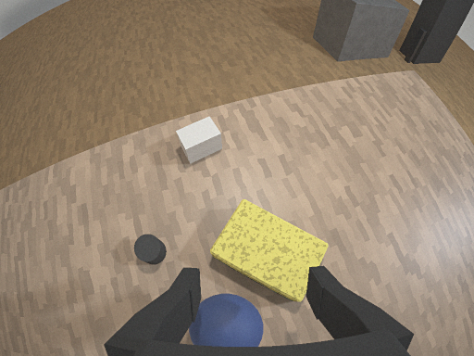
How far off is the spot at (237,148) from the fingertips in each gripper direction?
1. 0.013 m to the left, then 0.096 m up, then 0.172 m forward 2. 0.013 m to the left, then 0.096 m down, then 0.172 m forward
1
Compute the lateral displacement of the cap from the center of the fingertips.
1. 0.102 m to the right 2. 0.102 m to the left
2
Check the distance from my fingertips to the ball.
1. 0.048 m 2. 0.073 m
1
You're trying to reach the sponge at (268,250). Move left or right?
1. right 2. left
1
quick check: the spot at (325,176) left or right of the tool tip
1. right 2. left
1
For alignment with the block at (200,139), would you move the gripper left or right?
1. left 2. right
1
